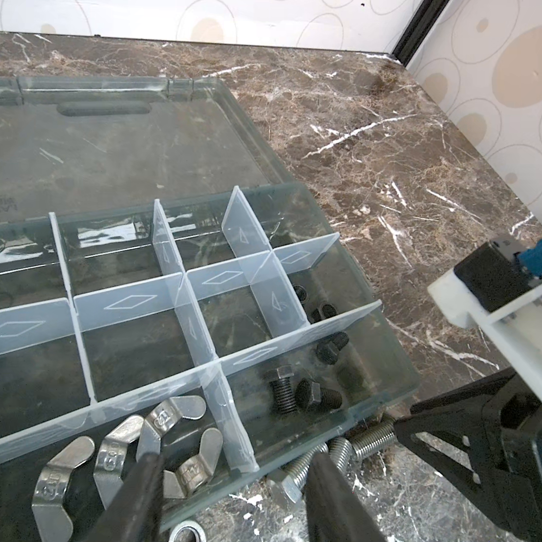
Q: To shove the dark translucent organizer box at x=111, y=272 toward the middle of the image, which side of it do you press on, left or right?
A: Left
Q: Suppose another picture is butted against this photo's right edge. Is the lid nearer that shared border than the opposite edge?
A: No
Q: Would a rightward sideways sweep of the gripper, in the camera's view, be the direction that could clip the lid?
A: No
